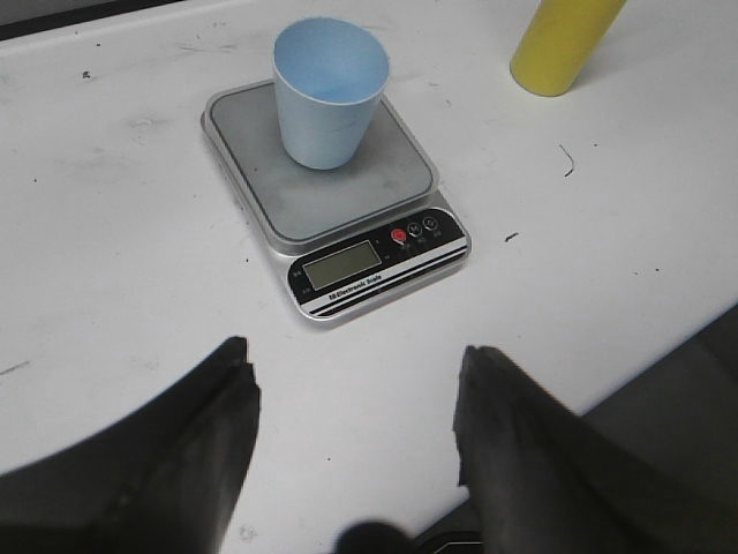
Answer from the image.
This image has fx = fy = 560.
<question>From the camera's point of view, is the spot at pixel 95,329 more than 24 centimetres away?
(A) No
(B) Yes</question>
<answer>(B)</answer>
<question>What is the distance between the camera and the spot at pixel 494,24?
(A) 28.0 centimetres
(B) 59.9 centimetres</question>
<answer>(B)</answer>
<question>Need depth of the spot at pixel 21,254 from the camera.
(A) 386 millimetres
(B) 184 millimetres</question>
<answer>(A)</answer>
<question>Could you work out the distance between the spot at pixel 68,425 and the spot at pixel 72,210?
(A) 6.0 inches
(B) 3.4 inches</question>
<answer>(A)</answer>
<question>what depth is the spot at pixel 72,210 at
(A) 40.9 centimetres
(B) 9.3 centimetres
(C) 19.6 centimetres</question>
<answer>(A)</answer>
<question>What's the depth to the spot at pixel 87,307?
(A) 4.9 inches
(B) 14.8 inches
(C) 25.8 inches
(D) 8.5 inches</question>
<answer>(B)</answer>
